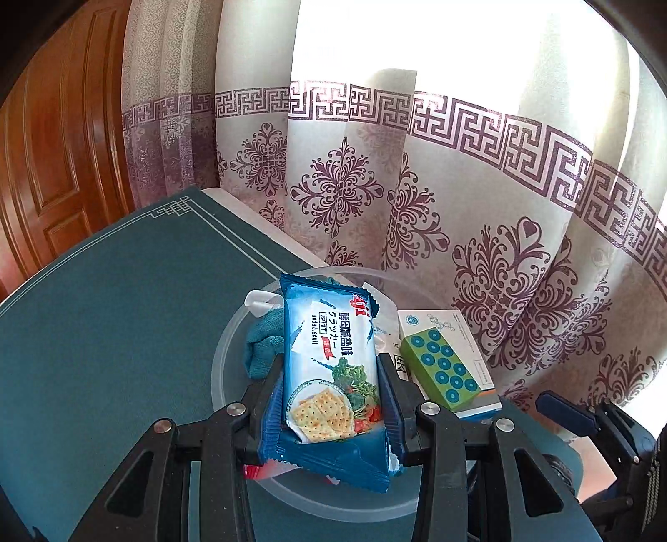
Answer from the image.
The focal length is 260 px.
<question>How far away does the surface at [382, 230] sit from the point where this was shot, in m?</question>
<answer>Around 0.37 m.</answer>
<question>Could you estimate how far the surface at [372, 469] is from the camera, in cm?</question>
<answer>Around 9 cm.</answer>
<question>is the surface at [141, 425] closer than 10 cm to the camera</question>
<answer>No.</answer>
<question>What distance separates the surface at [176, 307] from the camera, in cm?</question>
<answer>Around 24 cm.</answer>
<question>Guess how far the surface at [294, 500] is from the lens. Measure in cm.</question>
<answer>Around 11 cm.</answer>
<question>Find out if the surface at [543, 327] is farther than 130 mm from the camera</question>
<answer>Yes.</answer>
